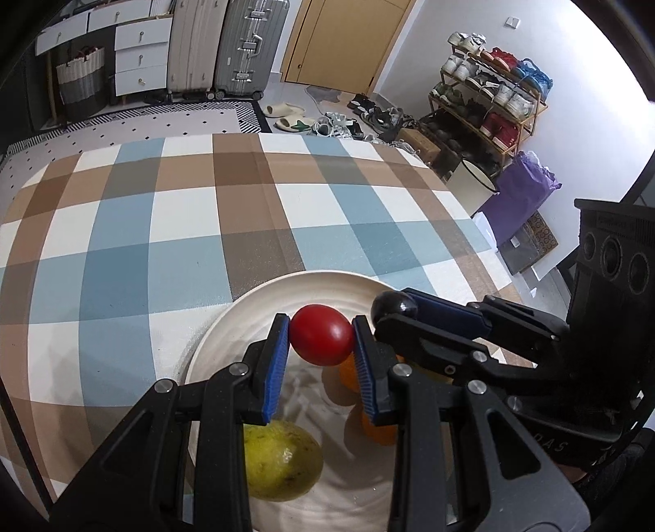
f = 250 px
[request] At what distance from the camera does the tomato at (321, 341) appear?
[reply] Relative to the camera, the tomato at (321, 341) sits at a depth of 10.7 centimeters.
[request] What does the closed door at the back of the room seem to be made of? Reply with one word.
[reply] Wood
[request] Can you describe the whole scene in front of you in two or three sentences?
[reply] My black gripper with blue pads is holding a small, shiny red item like a cherry tomato above a pale plate with a yellow-green fruit and some orange items on it. The plate rests on a table covered with a blue, brown and white checked cloth. Beyond the table are two suitcases, white drawers, a door, and a rack of shoes with more footwear on the floor.
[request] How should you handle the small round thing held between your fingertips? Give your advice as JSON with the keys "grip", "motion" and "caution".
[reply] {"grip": "light, even pressure from both fingertips", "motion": "move slowly and lower it gently before letting go", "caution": "it looks soft and smooth, so it could be squashed or slip out"}
